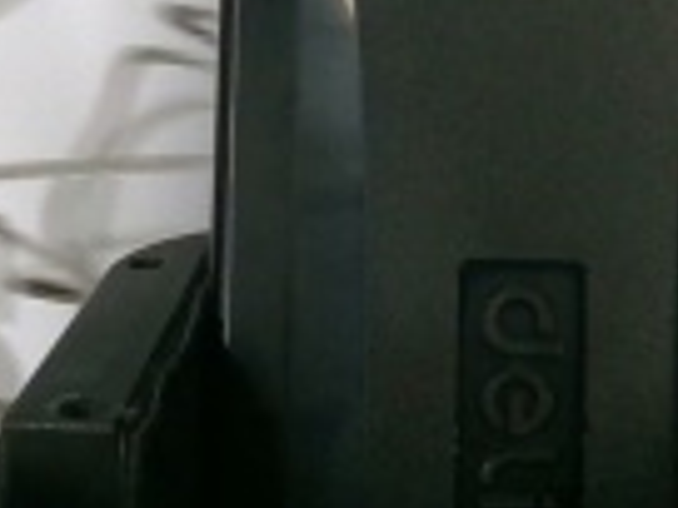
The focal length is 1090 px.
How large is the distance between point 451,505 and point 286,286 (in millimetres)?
19

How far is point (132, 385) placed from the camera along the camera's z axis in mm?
67

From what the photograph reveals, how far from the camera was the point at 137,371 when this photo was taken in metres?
0.069

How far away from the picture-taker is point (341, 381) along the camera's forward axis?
7.7 cm

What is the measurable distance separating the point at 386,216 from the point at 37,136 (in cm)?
5.2

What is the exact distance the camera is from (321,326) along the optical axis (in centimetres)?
7.7

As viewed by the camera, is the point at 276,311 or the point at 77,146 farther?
the point at 77,146

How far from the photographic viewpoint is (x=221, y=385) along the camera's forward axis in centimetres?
7.8

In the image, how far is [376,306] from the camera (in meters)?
0.077

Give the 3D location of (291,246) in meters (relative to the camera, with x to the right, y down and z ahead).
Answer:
(-0.003, -0.001, 0.077)

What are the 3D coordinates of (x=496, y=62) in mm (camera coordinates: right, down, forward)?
(11, -14, 77)

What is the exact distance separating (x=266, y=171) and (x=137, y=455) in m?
0.024

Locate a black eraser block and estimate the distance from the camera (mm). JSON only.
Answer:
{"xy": [525, 206], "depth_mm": 76}

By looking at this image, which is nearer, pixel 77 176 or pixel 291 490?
pixel 291 490

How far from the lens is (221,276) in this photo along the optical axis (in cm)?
7.9

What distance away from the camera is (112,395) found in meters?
0.066

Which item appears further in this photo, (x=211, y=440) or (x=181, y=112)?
(x=181, y=112)
